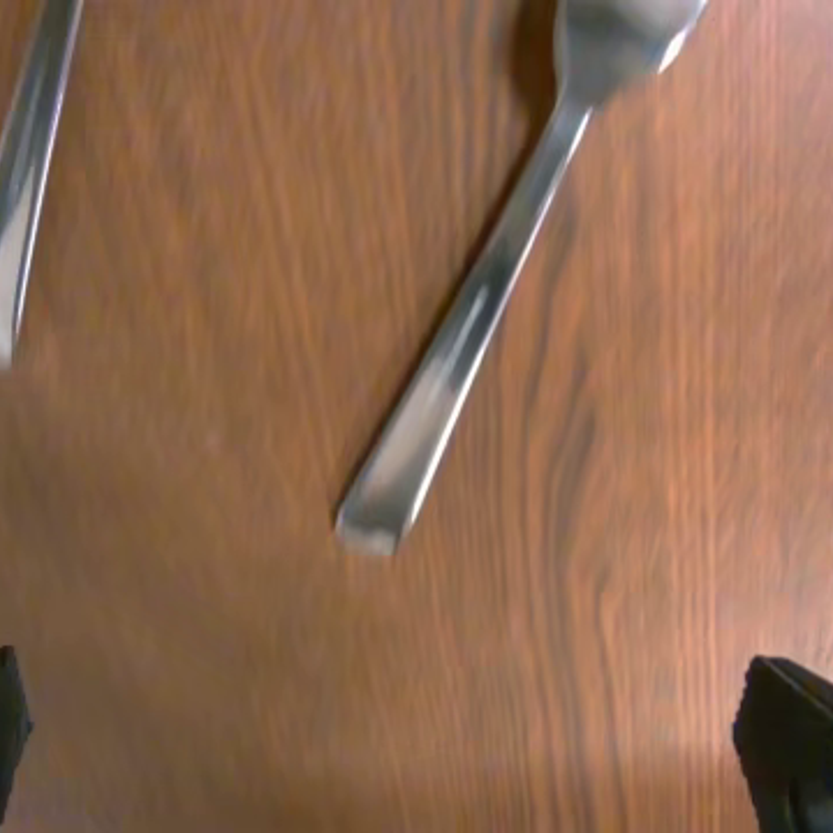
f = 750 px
**Question:** I need to know whether the shiny metal spoon seen at (621, 35) is less than 300 millimeters from the hand's fingertips. Return a boolean.
**Answer:** true

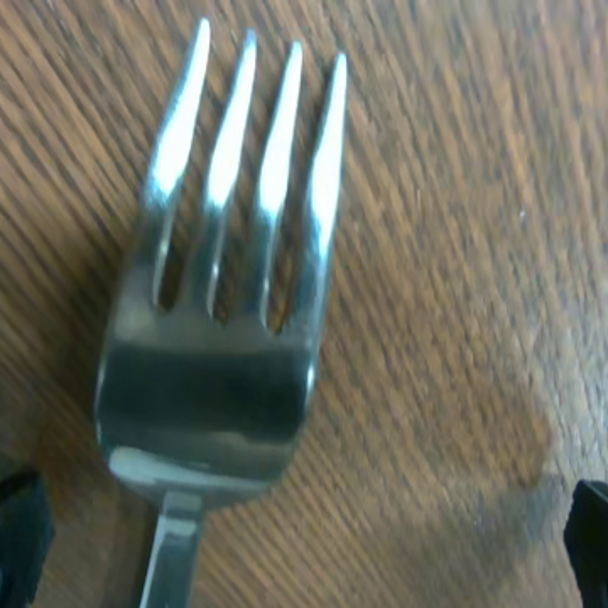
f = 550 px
**Question:** I need to know whether the fork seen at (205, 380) is less than 70 millimeters from the hand's fingertips. Return a boolean.
**Answer:** true

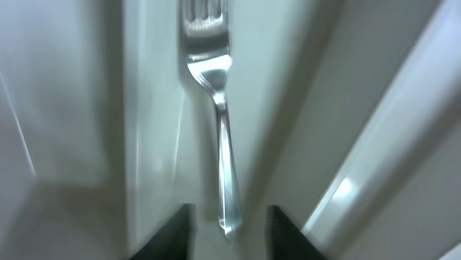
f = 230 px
**Question:** I need to know whether the metal fork is less than 180 millimeters from the hand's fingertips. Return a boolean.
**Answer:** true

